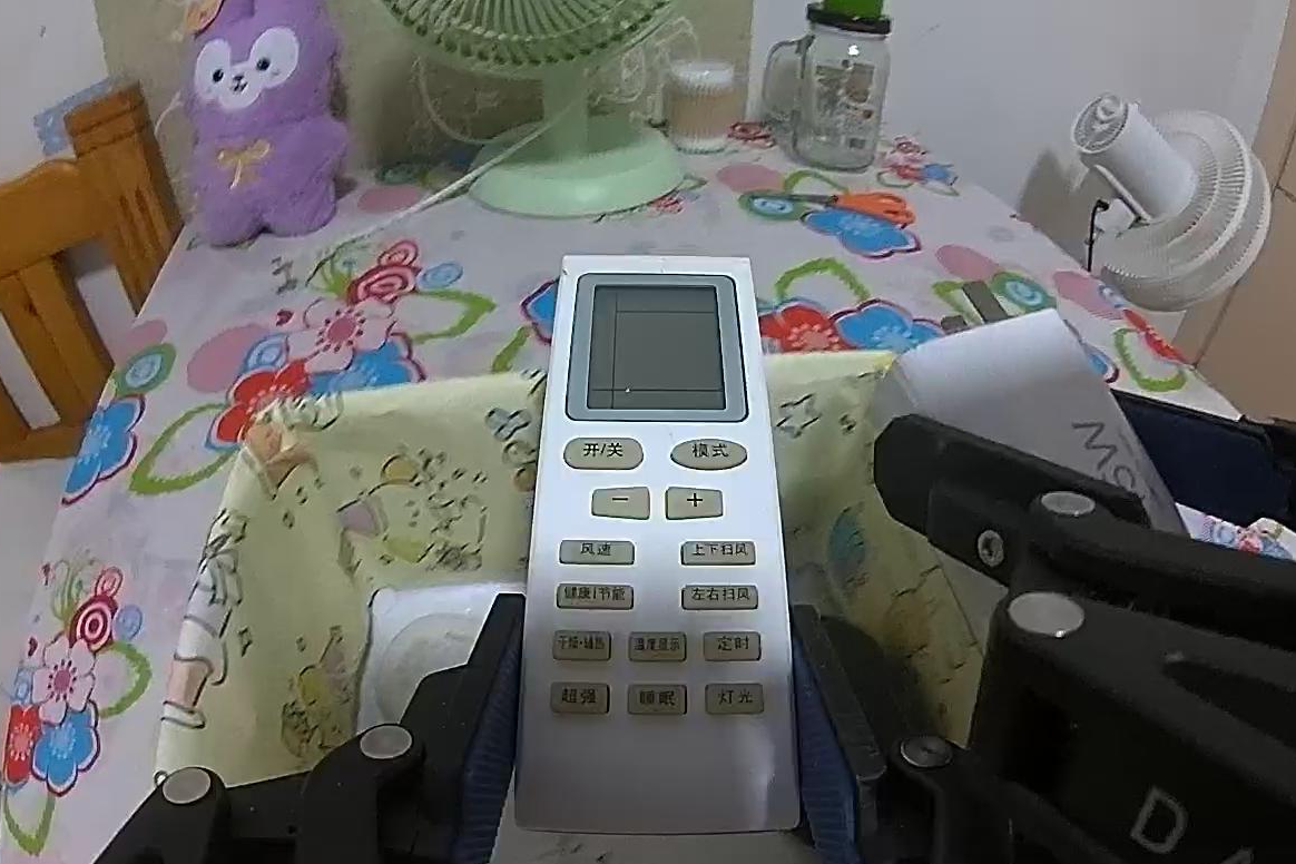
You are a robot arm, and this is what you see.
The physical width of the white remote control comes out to 43 millimetres.
